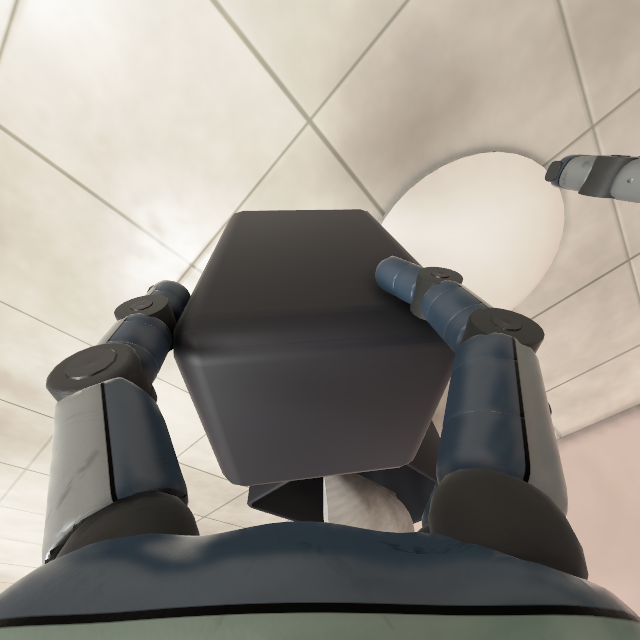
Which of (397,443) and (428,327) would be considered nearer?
(428,327)

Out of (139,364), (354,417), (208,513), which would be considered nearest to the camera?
(139,364)

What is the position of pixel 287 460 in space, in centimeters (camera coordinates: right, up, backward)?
(-1.8, -7.9, -15.1)

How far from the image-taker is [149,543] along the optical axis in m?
0.036

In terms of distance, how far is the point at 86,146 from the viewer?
0.375m

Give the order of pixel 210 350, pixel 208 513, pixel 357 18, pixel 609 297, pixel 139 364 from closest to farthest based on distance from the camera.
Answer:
pixel 139 364 < pixel 210 350 < pixel 357 18 < pixel 609 297 < pixel 208 513

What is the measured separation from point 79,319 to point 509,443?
0.699 meters

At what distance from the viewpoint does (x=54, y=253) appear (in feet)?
1.491

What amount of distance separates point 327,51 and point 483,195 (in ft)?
0.979

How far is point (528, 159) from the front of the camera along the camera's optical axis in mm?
412

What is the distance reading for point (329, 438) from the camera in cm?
14.3

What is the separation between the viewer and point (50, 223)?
1.404ft

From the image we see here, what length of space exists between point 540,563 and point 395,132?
476 mm

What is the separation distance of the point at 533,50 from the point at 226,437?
22.26 inches

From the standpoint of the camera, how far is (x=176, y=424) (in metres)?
0.732

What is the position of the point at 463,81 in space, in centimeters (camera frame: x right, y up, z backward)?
(19.4, 32.2, -36.4)

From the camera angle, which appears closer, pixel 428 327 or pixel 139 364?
pixel 139 364

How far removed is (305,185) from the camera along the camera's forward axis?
1.385 feet

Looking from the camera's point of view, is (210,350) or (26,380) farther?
(26,380)

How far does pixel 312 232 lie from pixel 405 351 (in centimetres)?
11.1

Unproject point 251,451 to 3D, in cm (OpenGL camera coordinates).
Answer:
(-3.6, -6.9, -14.1)

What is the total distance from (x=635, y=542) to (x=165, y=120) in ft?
4.492

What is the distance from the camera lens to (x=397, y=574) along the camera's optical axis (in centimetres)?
2.9
